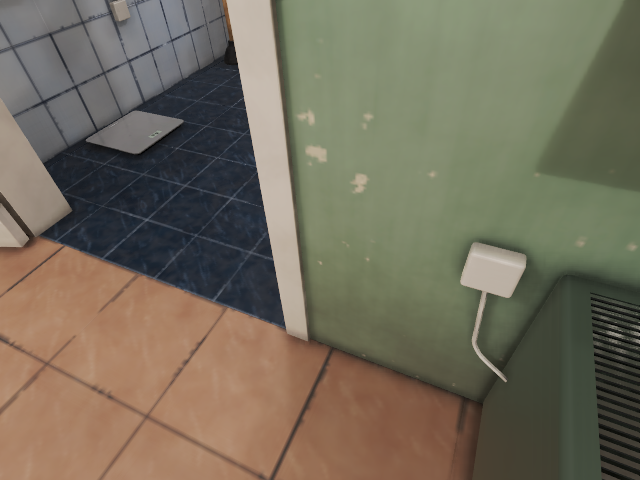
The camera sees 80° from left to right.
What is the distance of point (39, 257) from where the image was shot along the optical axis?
1148 millimetres

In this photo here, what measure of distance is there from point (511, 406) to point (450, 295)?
178 mm

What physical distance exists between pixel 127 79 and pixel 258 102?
1611 millimetres

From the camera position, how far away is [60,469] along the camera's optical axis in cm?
73.4

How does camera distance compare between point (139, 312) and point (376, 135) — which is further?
point (139, 312)

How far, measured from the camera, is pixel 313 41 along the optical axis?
17.22 inches

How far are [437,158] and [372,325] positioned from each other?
16.05 inches

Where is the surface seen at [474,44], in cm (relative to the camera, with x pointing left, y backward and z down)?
(-15.1, -37.3, -19.1)

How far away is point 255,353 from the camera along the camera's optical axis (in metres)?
0.893

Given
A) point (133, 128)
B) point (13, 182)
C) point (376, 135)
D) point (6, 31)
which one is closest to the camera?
point (376, 135)

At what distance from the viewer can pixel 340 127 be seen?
0.498 metres

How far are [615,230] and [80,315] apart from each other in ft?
3.699

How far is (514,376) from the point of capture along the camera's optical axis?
0.584 m

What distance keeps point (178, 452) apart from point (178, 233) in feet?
2.141

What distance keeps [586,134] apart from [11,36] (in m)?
1.740

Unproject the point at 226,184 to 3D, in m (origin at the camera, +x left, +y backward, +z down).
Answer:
(0.338, -1.380, -0.200)

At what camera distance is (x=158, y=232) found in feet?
3.969

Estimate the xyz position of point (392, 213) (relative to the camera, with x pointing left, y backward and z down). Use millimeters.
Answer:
(-106, -557, -39)

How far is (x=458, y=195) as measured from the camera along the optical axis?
49.1 centimetres

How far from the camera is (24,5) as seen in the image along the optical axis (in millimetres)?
1334

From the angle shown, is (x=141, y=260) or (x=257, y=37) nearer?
(x=257, y=37)

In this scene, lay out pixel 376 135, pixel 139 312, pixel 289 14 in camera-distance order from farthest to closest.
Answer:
pixel 139 312 > pixel 376 135 > pixel 289 14

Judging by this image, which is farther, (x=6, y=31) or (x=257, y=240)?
(x=6, y=31)
